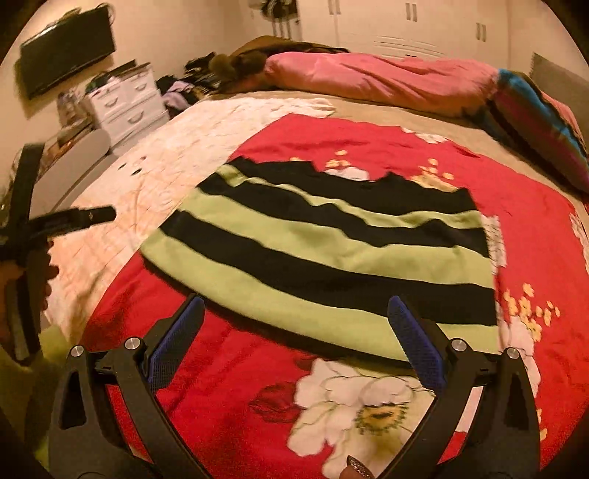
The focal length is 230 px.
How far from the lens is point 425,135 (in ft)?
1.381

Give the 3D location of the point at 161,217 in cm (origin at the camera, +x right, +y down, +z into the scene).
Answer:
(-23.2, -3.2, 34.8)

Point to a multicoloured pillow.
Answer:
(545,122)

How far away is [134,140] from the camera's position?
115.9 cm

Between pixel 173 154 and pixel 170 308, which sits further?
pixel 173 154

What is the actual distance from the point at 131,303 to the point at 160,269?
6.1cm

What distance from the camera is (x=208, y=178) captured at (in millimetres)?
320

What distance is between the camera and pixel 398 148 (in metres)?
0.392

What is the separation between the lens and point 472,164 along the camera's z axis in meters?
0.348

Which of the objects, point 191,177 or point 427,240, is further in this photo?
point 191,177

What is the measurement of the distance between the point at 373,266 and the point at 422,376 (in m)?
0.145

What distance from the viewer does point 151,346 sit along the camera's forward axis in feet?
0.210

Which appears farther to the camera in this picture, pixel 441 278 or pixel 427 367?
pixel 441 278

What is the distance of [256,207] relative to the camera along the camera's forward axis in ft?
0.902

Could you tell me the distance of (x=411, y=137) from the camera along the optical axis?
41.8 centimetres

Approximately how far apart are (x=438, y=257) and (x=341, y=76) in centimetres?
73.3

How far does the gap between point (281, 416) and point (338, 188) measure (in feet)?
0.964

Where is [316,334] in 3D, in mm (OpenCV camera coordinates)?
(18, 84, 178)
